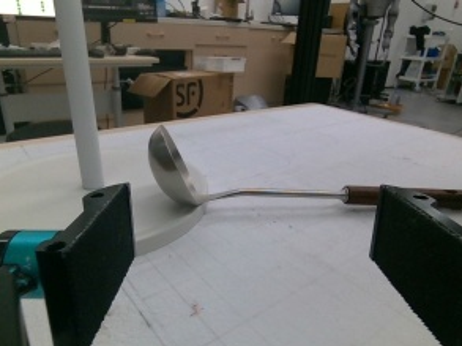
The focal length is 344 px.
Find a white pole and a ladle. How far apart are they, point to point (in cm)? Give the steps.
White pole: pixel (79, 95), depth ≈ 27.3 cm
Ladle: pixel (182, 170), depth ≈ 26.9 cm
Offset in the image plane ≈ 10.2 cm
Depth offset = 27.3 − 26.9 = 0.4 cm
Straight-line distance = √(offset in the image plane² + depth offset²) = √(10.2² + 0.4²) = 10.2 cm
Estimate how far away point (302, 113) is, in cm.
67.7
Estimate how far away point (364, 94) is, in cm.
376.5
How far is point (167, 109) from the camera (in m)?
1.933
